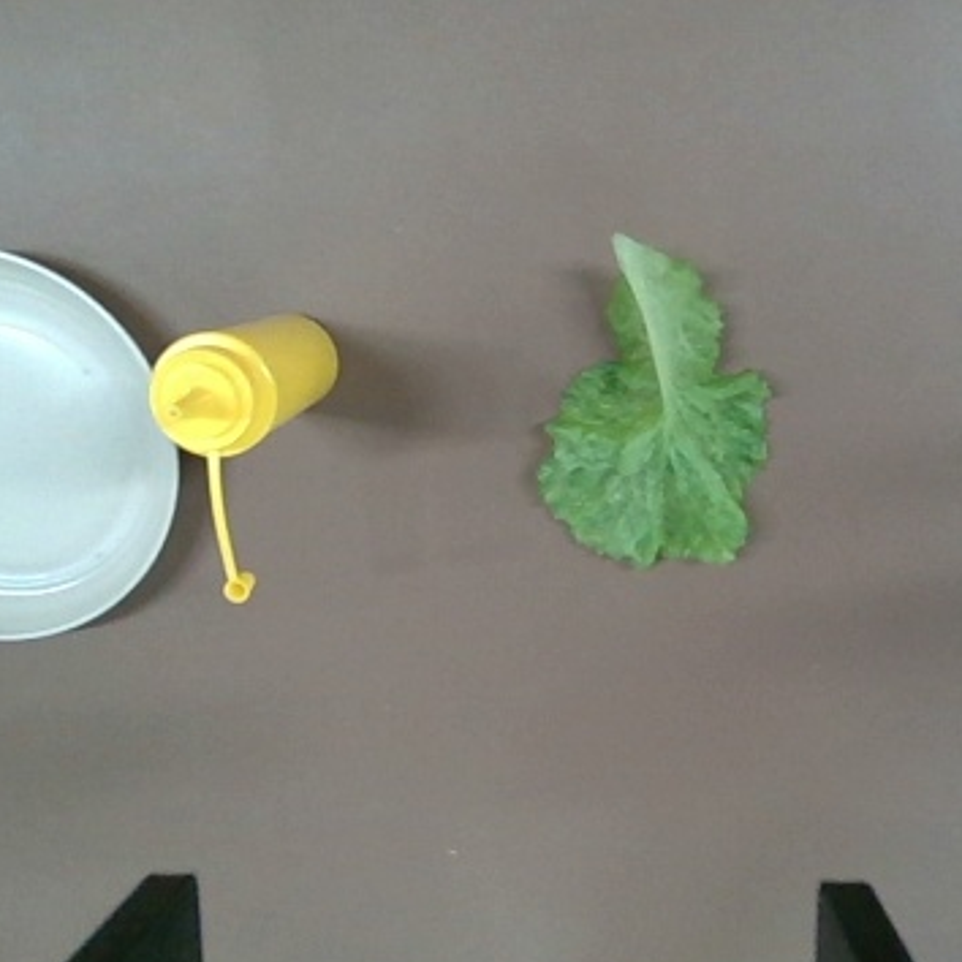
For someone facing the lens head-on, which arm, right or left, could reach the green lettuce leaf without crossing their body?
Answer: left
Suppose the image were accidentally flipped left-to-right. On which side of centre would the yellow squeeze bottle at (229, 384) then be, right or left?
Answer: right
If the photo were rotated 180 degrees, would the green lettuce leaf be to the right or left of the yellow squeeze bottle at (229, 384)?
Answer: left
